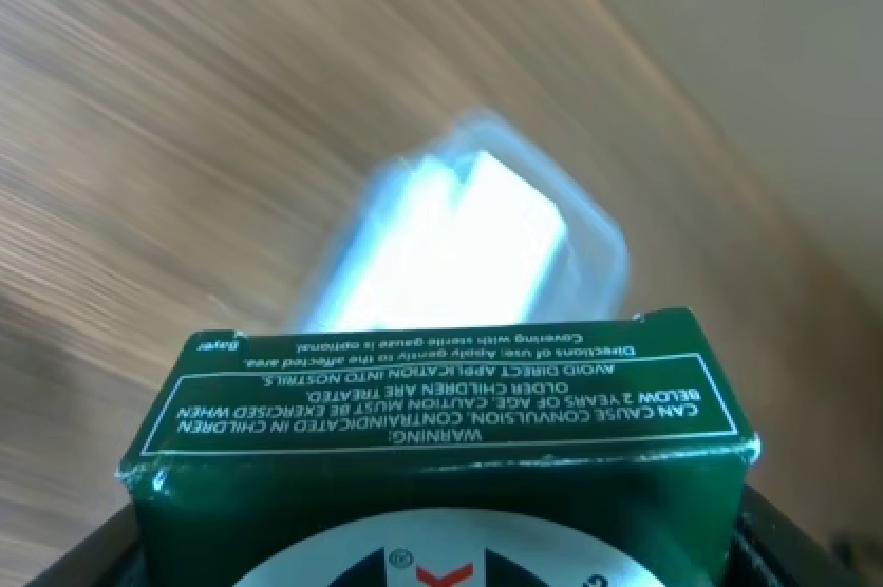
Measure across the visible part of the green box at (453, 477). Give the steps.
Physical size ≈ 6.1 cm
Edge pixels: (132, 493), (748, 463)
Size in the image = √((748 - 132)² + (493 - 463)²) = 617 px
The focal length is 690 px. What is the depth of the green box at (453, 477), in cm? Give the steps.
Depth = focal length × physical size / size in the image = 690 × 6.1 / 617 = 6.8 cm
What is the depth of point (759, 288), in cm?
64.0
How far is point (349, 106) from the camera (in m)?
0.394
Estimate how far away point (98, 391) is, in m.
0.312
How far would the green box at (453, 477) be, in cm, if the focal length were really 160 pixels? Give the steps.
Depth = focal length × physical size / size in the image = 160 × 6.1 / 617 = 1.6 cm
